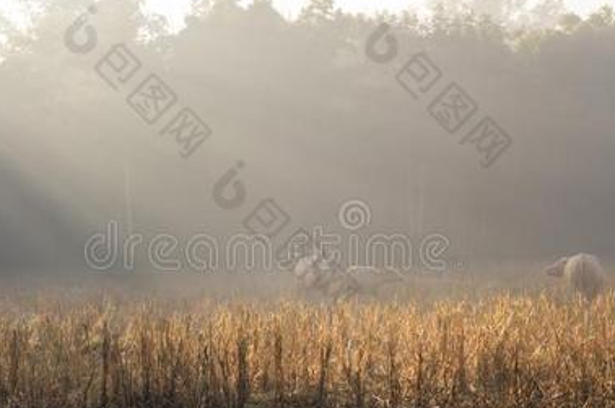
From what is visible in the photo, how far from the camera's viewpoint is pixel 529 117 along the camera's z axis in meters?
30.2

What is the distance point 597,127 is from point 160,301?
22.3m

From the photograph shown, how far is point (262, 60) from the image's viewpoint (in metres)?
28.5

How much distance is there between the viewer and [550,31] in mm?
32337

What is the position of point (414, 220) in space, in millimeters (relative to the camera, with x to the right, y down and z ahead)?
(3564, 548, 27779)

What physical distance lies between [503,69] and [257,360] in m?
25.4

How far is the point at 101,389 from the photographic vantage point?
669cm

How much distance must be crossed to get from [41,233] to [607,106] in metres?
21.1

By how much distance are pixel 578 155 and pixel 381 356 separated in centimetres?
2519

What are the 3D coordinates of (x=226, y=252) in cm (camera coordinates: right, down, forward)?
(-246, 149, 2511)

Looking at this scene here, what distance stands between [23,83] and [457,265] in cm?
1562

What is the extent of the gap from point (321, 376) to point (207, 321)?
310 cm

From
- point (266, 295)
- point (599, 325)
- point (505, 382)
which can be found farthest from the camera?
point (266, 295)

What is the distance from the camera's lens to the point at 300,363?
7.18 m

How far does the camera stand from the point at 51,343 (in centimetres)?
819

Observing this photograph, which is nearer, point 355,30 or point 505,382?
point 505,382

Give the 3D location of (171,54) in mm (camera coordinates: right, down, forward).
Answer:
(-4671, -5140, 28379)

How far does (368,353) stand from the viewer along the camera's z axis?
7093mm

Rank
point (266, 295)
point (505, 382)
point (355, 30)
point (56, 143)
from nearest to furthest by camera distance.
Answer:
point (505, 382) < point (266, 295) < point (56, 143) < point (355, 30)

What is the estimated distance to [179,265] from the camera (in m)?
23.7

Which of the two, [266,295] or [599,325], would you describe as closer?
[599,325]

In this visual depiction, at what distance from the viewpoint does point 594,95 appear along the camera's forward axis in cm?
3174

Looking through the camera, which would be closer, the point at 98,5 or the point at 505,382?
the point at 505,382
